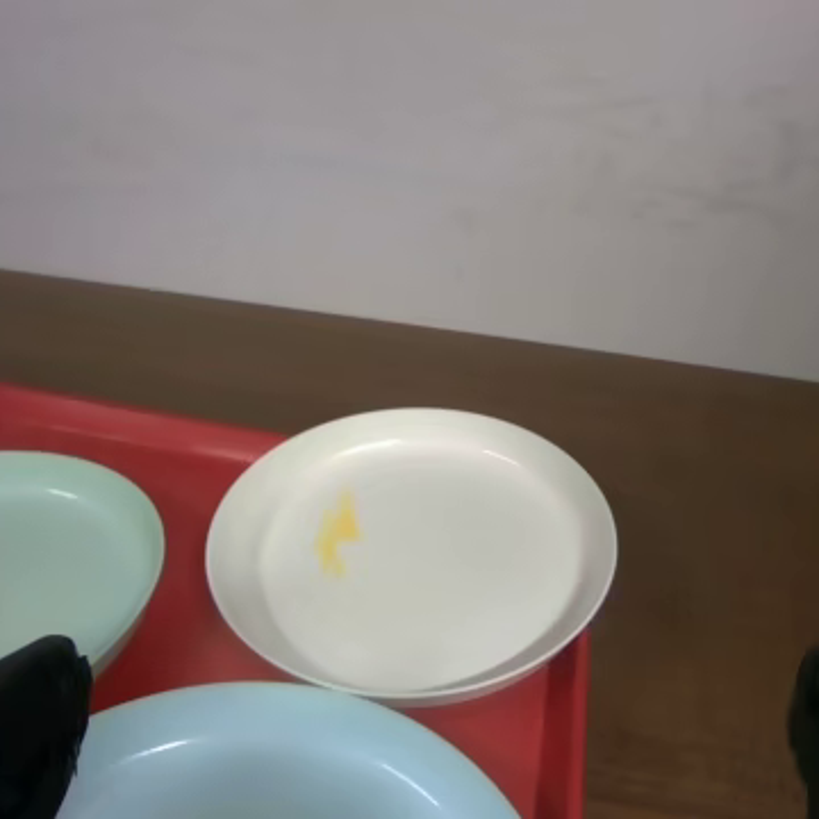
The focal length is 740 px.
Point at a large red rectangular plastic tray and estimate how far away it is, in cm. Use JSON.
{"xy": [515, 729], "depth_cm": 28.3}
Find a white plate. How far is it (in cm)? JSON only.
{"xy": [412, 547], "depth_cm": 35.8}
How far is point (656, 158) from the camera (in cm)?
55.0
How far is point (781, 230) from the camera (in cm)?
56.0
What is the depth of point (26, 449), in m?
0.423
